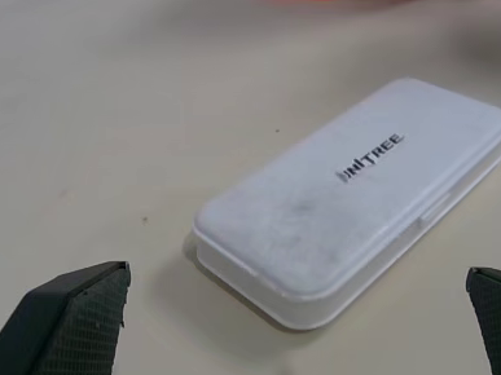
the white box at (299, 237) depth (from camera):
19.1 centimetres
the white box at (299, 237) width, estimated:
6.7 centimetres
